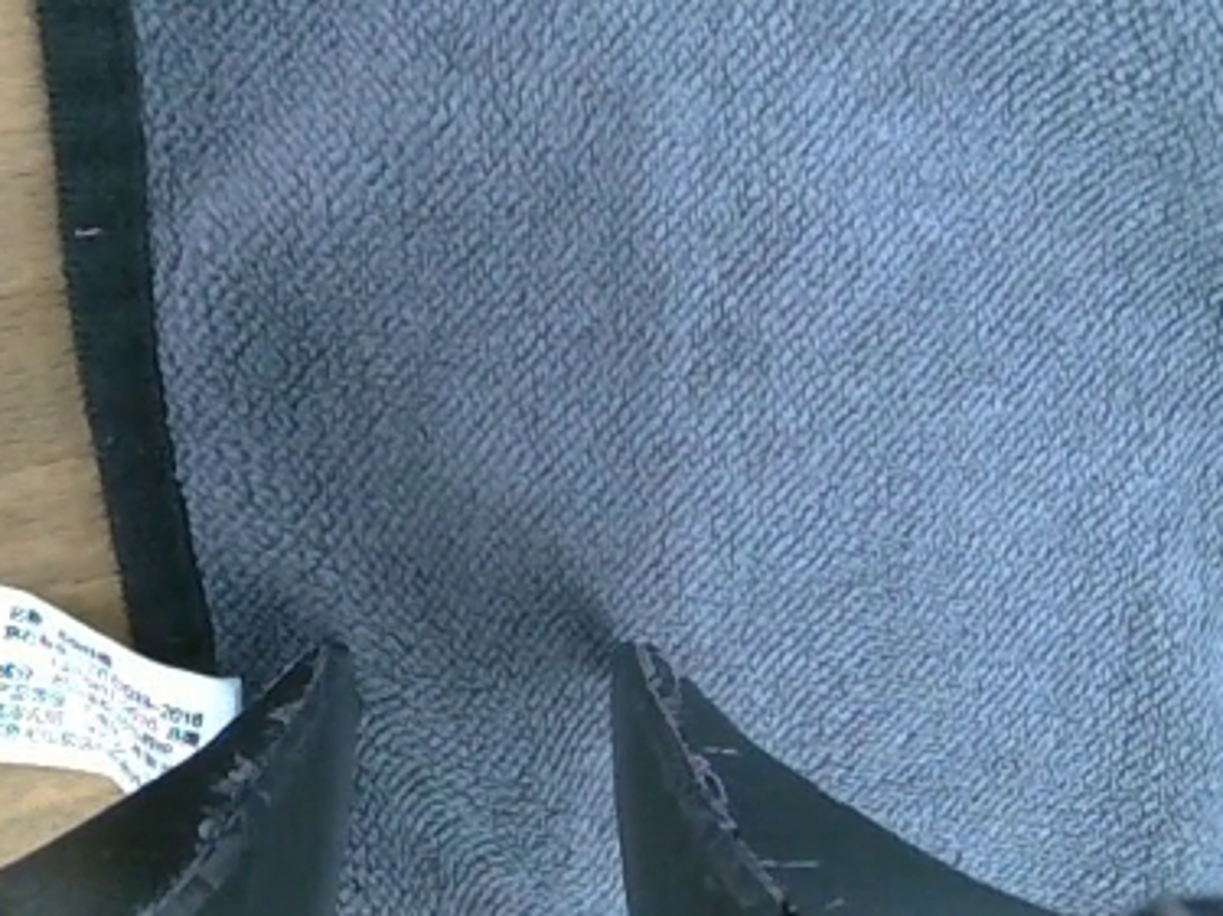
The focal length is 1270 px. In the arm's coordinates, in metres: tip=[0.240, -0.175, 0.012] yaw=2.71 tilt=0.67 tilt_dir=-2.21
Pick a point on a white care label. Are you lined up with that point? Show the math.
White care label: pixel (34, 689)
Going straight down, the gripper lands at: (464, 661)
Gap right in the image ≈ -0.051 m
Gap up in the image ≈ -0.002 m
Image right, in the arm's axes = (cos(yaw), sin(yaw)) = (cos(2.71), sin(2.71)) = (-0.908, 0.418)
Image up, in the arm's axes = (-sin(yaw), cos(yaw)) = (-0.418, -0.908)
Move = gap right * image right + gap up * image up = -0.051 * (-0.908, 0.418) + (-0.002) * (-0.418, -0.908) = (0.047, -0.020) m
Target = tip + move = (0.240, -0.175) + (0.047, -0.020) = (0.287, -0.195) m
Length of the move = sqrt(0.047^2 + (-0.020)^2) = 0.051 m
Lined up (within 0.02 m)? 0.051 >= 0.02, so no
